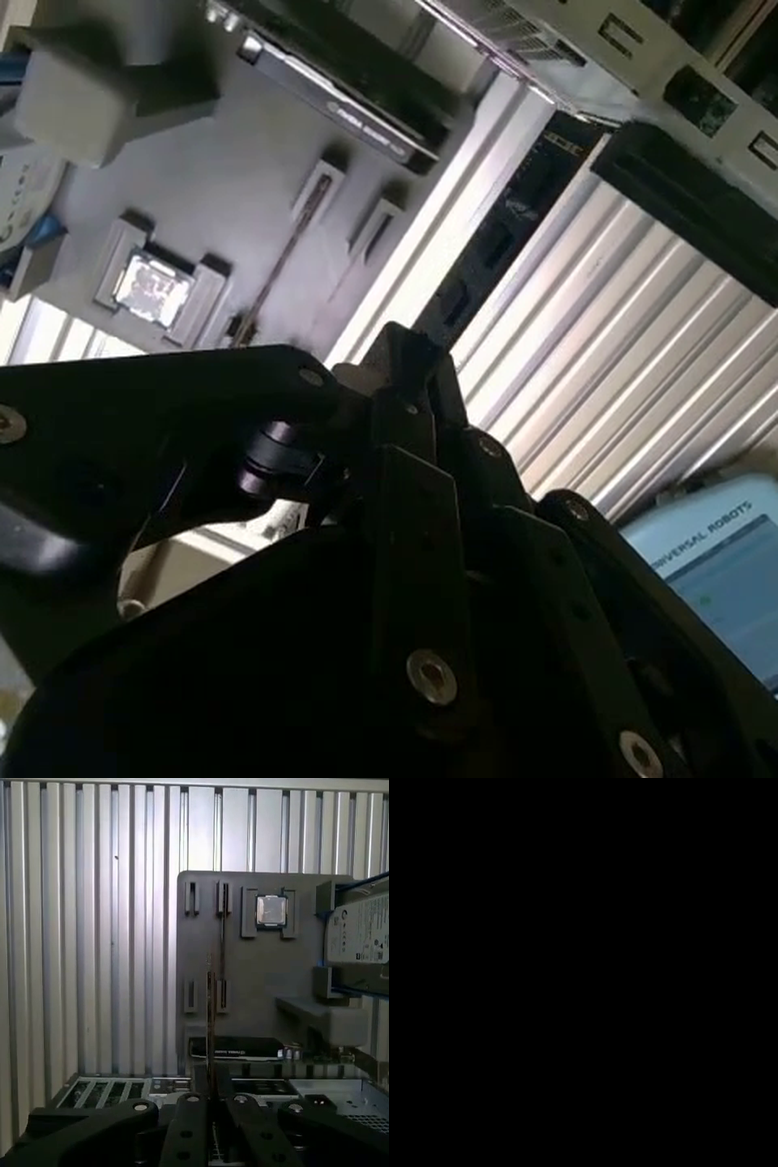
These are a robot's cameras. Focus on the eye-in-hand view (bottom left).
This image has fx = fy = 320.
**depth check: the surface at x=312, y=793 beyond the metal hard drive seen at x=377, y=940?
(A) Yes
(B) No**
A

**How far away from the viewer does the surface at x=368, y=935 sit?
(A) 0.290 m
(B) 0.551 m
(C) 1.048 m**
A

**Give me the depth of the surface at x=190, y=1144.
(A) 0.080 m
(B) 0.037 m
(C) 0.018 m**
A

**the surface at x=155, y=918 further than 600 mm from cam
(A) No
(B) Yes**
A

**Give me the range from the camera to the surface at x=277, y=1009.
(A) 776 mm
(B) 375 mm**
B

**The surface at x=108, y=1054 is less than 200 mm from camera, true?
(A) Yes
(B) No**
B

